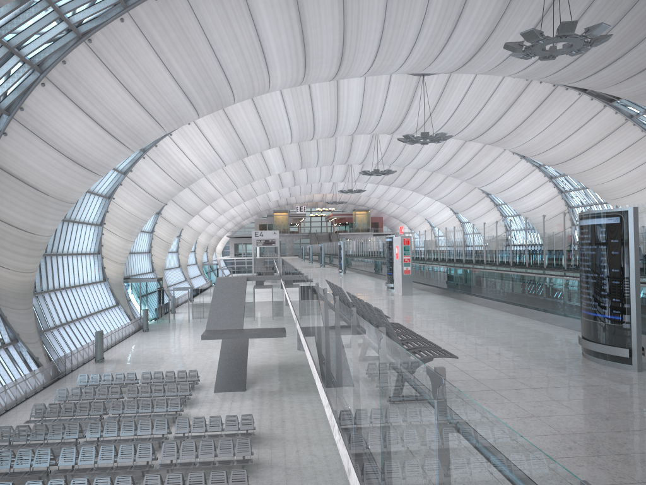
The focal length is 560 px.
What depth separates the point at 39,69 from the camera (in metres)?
22.6

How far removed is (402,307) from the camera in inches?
543

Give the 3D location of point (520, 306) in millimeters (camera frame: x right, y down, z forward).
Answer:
(4119, 1334, 11652)

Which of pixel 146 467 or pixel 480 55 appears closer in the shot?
pixel 146 467

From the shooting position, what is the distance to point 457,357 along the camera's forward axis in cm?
517

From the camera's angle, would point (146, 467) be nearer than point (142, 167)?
Yes

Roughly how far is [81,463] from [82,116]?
15855mm

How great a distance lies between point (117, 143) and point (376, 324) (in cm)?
2532

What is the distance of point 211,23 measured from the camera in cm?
2430

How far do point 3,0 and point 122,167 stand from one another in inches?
1045

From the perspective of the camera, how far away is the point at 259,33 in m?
25.6

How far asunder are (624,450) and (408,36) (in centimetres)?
2702

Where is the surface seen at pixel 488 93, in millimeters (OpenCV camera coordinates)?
(12945, -11613, 43731)

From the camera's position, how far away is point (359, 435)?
11.5 feet

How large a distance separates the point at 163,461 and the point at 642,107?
41.7 metres

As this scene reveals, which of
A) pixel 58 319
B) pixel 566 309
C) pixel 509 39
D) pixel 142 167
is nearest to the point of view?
pixel 566 309

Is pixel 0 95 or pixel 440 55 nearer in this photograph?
pixel 0 95

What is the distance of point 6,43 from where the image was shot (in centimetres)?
1979

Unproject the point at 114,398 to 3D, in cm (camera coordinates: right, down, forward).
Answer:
(-884, 660, 2373)

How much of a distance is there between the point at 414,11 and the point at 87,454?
22.7 m

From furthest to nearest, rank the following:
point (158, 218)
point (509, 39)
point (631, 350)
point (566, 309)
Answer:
point (158, 218)
point (509, 39)
point (566, 309)
point (631, 350)

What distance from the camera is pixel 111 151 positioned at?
28.5m

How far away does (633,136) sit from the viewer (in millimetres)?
45324
